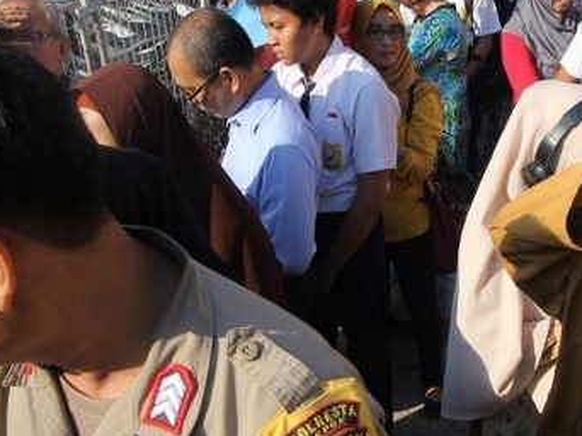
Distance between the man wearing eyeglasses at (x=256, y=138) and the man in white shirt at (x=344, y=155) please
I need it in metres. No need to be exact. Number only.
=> 0.3
